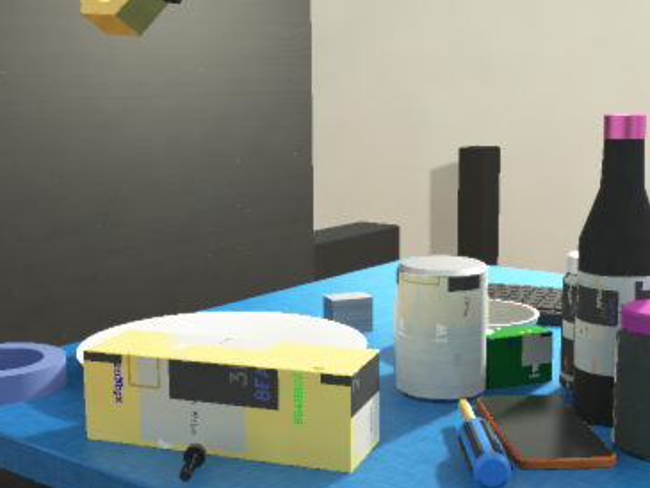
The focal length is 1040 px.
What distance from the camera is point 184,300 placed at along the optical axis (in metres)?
1.436

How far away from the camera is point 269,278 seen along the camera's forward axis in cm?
157.4

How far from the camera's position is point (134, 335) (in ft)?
2.598

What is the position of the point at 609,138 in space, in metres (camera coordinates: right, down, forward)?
(0.208, -0.077, 0.770)

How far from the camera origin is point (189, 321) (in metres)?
1.049

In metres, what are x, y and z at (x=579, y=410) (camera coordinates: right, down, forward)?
(0.195, 0.128, 0.801)

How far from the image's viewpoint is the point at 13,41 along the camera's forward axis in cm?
118.3

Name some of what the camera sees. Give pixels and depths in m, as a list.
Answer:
- box [519,357]: 0.885 m
- screwdriver [483,449]: 0.671 m

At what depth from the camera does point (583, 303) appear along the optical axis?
2.583 ft

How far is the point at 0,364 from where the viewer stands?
93.3 centimetres

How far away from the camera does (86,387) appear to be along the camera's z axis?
2.479 feet
